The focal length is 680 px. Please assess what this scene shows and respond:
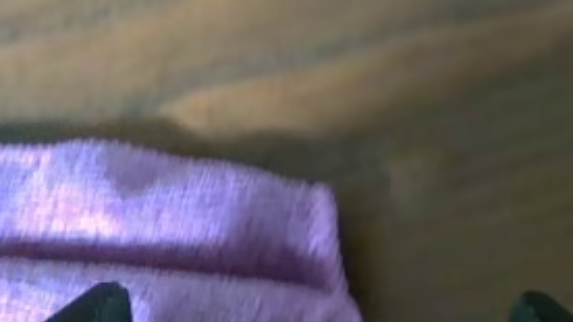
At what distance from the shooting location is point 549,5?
0.413 feet

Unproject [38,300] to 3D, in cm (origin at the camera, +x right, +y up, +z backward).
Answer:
(-4.6, -2.6, -13.0)

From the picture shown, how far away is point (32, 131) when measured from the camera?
0.553 ft

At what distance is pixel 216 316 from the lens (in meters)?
0.119

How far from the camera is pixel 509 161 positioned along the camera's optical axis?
0.125 m

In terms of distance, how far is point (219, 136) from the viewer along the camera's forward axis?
149mm

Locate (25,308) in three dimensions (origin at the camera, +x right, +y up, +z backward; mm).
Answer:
(-48, -27, -130)

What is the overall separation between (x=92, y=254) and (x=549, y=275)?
0.089m

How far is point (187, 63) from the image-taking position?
154mm

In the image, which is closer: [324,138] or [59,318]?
[59,318]

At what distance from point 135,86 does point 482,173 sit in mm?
82

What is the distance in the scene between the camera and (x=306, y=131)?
5.56 inches

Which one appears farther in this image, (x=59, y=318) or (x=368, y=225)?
(x=368, y=225)

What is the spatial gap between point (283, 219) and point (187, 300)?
23 millimetres

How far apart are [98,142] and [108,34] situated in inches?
1.05

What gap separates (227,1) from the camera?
153 mm

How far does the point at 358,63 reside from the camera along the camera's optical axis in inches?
5.47

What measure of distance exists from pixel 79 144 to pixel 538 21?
0.325 feet

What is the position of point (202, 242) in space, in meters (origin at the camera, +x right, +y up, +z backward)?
(-0.016, -0.015, -0.132)
